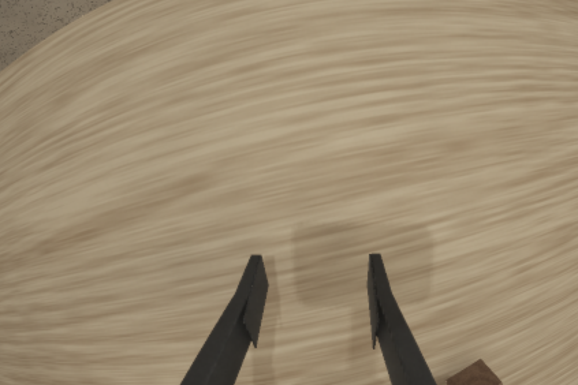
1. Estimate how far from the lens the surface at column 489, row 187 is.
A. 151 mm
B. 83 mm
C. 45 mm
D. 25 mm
A
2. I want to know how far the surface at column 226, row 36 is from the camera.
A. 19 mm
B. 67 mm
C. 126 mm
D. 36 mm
C
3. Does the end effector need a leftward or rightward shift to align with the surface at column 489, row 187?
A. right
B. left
A
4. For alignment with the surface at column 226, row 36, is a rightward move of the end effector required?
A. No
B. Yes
A
